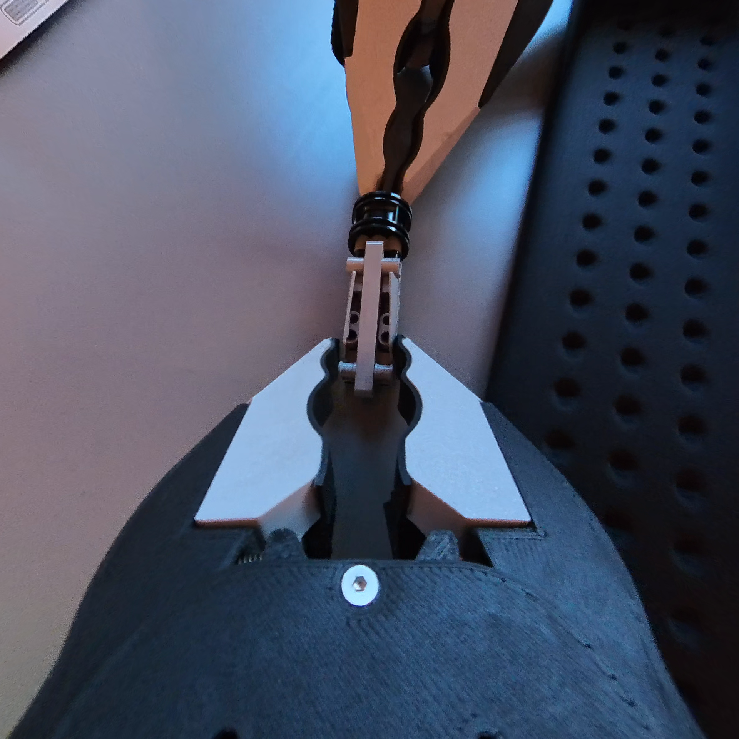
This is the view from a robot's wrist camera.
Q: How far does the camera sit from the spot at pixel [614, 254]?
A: 14.3cm, roughly.
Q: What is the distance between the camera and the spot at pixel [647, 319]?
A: Roughly 13.4cm.
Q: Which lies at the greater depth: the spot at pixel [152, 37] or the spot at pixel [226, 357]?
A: The farther one is the spot at pixel [152, 37].
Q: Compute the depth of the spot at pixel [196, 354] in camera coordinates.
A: 15.6cm or so.
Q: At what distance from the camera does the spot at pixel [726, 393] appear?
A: 12.4cm, roughly.
